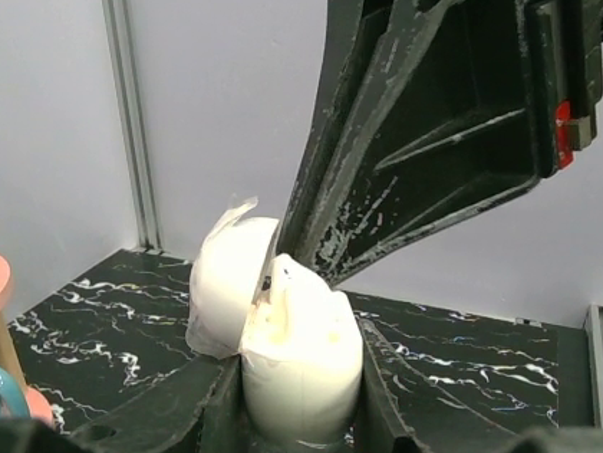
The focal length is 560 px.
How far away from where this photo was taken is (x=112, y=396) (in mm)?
626

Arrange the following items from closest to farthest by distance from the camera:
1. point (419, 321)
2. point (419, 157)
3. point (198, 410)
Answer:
point (198, 410) < point (419, 157) < point (419, 321)

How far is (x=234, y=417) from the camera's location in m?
0.092

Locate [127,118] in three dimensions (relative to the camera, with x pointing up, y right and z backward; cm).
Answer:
(17.4, -28.4, -92.3)

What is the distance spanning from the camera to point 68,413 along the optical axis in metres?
0.602

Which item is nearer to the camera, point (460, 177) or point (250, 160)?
point (460, 177)

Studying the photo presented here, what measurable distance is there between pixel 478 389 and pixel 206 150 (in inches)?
21.64

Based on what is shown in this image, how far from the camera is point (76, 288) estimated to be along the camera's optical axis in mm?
847

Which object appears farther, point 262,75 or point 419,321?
point 262,75

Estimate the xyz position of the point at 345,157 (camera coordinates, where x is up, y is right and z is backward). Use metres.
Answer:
(0.018, 0.011, -0.147)

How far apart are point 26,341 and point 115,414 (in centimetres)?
73.2

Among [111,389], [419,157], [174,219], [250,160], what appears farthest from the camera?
[174,219]

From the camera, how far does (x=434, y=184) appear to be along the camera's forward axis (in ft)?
0.510

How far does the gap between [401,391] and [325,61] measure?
0.362 ft

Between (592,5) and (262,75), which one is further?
(262,75)

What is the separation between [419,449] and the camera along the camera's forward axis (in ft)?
0.205

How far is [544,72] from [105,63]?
2.752 ft

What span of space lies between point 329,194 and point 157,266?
0.799 m

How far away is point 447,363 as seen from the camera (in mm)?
669

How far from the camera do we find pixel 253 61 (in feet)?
2.698

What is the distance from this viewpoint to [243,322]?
112mm

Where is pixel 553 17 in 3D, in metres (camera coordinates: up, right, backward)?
(0.054, 0.065, -0.147)

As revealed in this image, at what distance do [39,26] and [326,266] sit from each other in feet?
2.472
